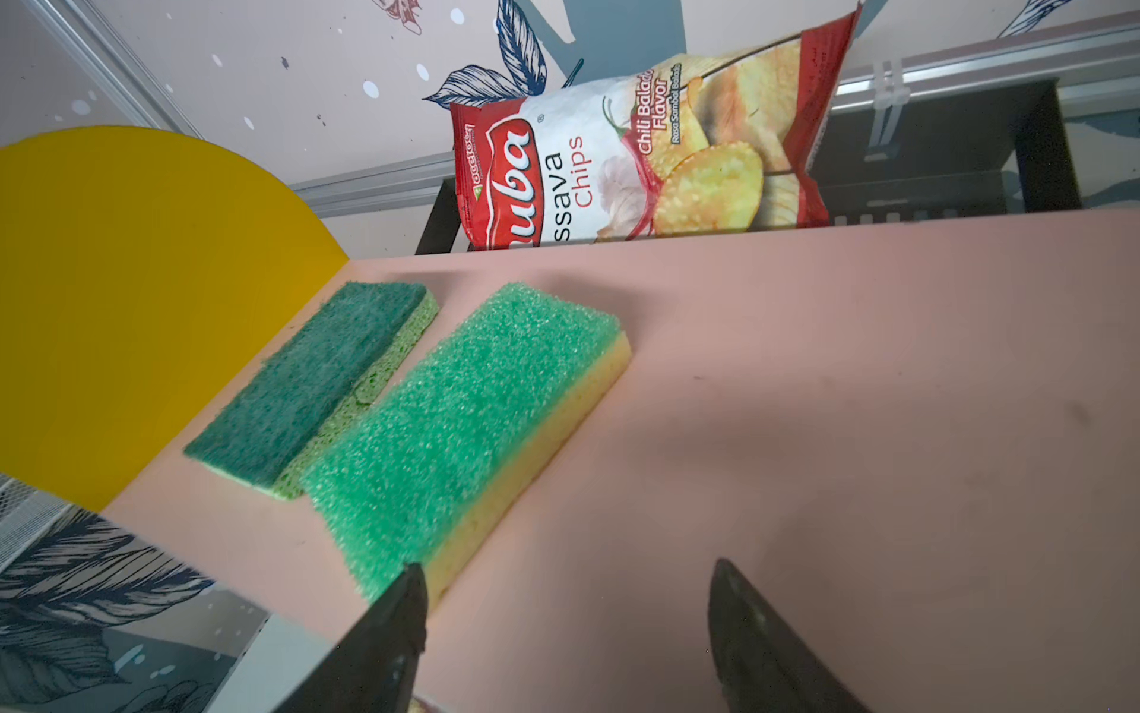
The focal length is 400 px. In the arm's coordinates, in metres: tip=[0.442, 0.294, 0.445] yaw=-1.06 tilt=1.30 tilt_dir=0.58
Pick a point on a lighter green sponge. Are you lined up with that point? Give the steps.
Lighter green sponge: pixel (456, 419)
Where the gripper would land if it went straight down: (588, 614)
Error right in the picture ≈ -0.042 m
Error up in the picture ≈ 0.058 m
Picture right, in the arm's axes = (cos(yaw), sin(yaw)) = (cos(-1.06), sin(-1.06)) = (0.489, -0.872)
Picture up, in the arm's axes = (-sin(yaw), cos(yaw)) = (0.872, 0.489)
Move = error right · picture right + error up · picture up = -0.042 · (0.489, -0.872) + 0.058 · (0.872, 0.489) = (0.030, 0.065) m
New position = tip + move = (0.442, 0.294) + (0.030, 0.065) = (0.472, 0.359) m
Length of the move = √(0.030² + 0.065²) = 0.072 m
Lined up (within 0.02 m)? 0.072 ≥ 0.02, so no
